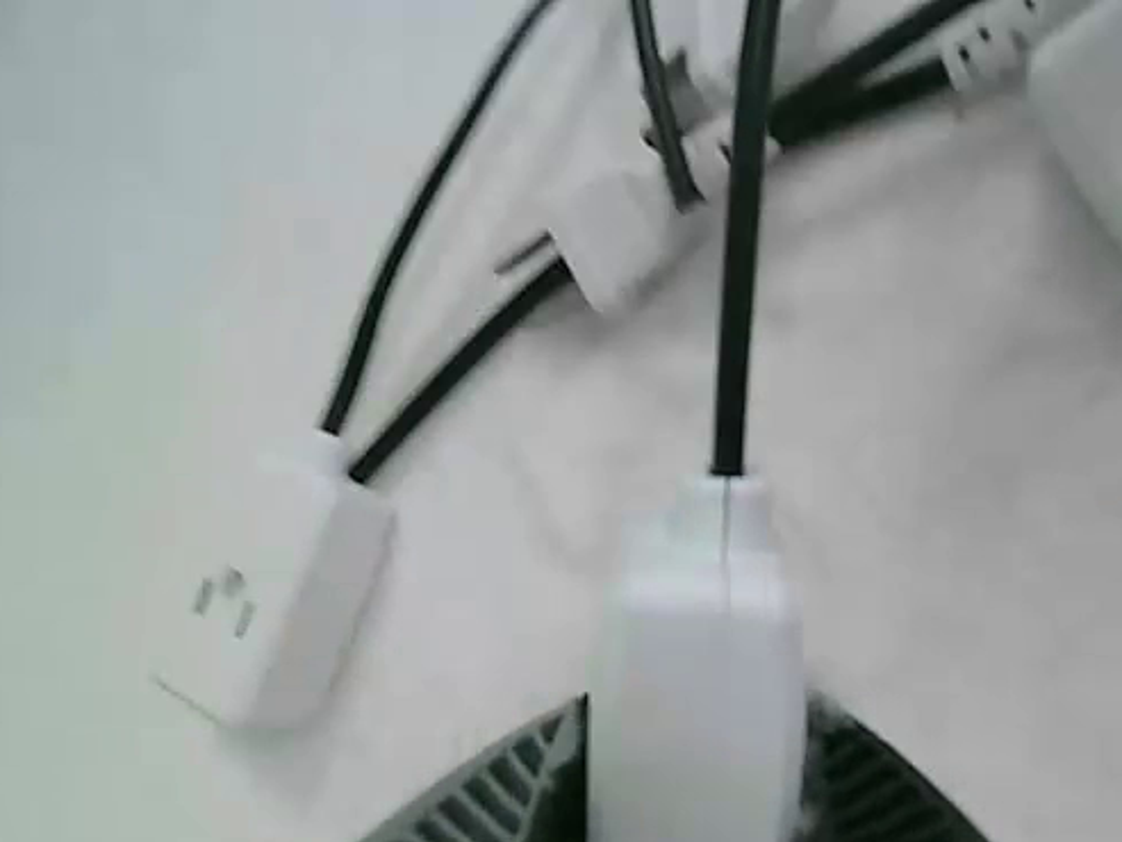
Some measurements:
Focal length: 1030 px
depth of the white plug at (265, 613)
Roughly 7.3 in from the viewpoint.
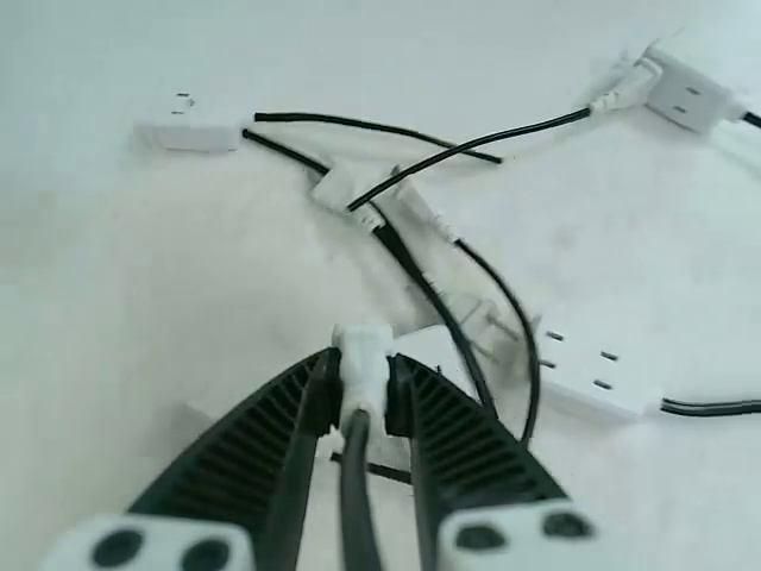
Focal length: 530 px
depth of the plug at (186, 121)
Roughly 10.3 in from the viewpoint.
